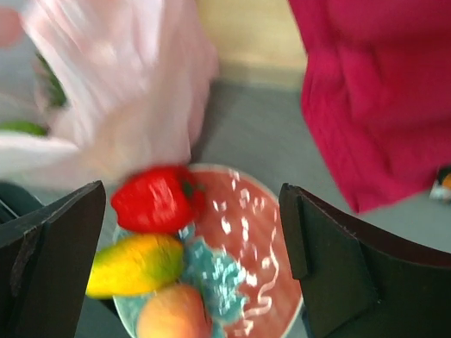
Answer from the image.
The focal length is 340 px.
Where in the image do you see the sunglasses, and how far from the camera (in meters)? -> Sunglasses not visible.
At which pixel can you see the pepper, and how far away, in meters? -> (156, 199), 0.33 meters
